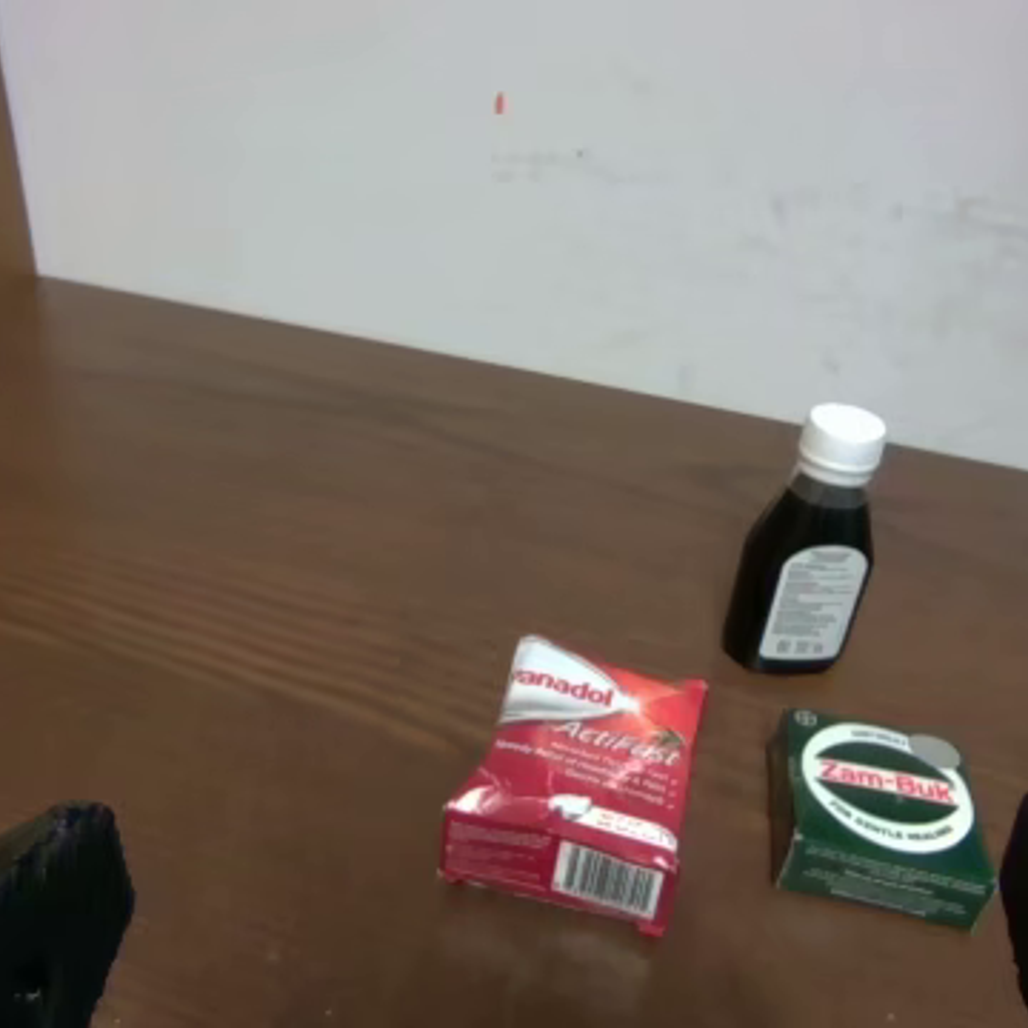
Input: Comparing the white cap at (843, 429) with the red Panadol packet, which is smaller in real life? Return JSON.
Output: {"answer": "white cap"}
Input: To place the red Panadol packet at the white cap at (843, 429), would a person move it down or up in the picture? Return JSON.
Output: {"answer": "up"}
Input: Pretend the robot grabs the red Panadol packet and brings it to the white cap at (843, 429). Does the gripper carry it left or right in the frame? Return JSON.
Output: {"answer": "right"}
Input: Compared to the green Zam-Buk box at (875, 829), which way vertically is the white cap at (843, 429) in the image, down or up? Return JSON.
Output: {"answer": "up"}
